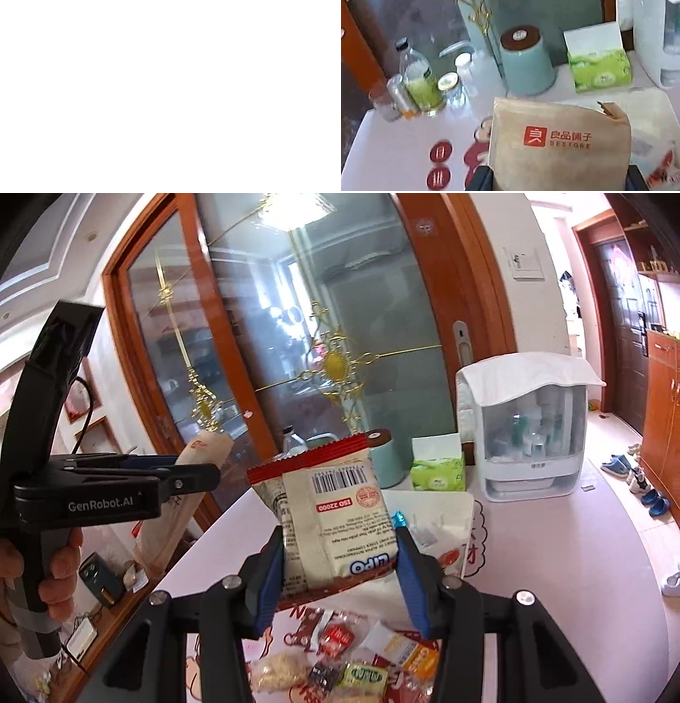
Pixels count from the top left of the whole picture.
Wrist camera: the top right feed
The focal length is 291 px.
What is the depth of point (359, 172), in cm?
57.8
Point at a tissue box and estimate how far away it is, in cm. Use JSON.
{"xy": [598, 65], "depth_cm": 61.8}
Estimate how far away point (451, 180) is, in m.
0.53
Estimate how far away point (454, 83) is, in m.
0.65
